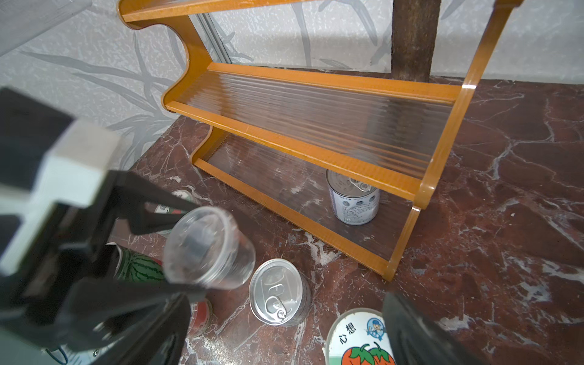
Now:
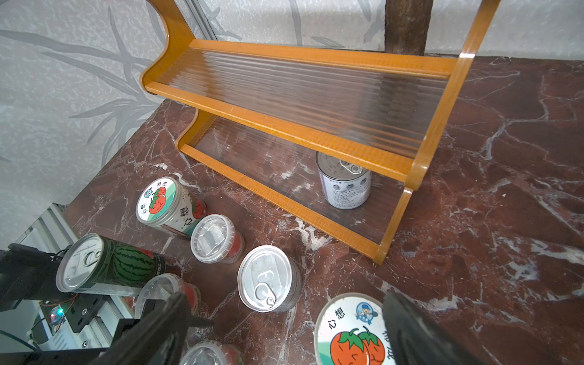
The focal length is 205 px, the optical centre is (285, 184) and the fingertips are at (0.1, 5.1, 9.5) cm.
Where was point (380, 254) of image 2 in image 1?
[390, 270]
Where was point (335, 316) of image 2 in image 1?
[346, 331]
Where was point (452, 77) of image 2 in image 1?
[456, 104]
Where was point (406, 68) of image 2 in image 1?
[412, 94]
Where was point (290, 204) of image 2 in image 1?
[299, 218]
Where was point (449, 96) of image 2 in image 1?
[454, 121]
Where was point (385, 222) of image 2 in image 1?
[394, 239]
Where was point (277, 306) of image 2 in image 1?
[288, 320]
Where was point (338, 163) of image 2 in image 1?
[348, 180]
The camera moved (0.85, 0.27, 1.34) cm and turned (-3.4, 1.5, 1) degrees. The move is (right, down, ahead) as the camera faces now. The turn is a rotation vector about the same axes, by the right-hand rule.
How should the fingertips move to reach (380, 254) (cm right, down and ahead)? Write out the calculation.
In image 1: (390, 270)
Lens distortion: small
Without the rotation = (390, 270) rotated by (3.4, -1.5, -1) degrees = (382, 253)
Disparity in x = 382 - 380 = 2 px, too small to triangulate
Depth ≈ 25.9 cm
Right of the camera ≈ 12.1 cm
Down from the camera ≈ 8.2 cm
Offset = (right, down, depth) - fingertips = (12.1, 8.2, 25.9) - (0.1, 5.1, 9.5) = (12.0, 3.1, 16.4) cm
Would the fingertips close on that exact spot? no
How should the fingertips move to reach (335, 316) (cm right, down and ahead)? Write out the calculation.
In image 1: (346, 331)
Lens distortion: small
Without the rotation = (346, 331) rotated by (3.4, -1.5, -1) degrees = (340, 311)
Disparity in x = 340 - 335 = 5 px, too small to triangulate
Depth ≈ 20.2 cm
Right of the camera ≈ 5.0 cm
Down from the camera ≈ 12.1 cm
Offset = (right, down, depth) - fingertips = (5.0, 12.1, 20.2) - (0.1, 5.1, 9.5) = (4.9, 7.0, 10.7) cm
Would the fingertips close on that exact spot? no
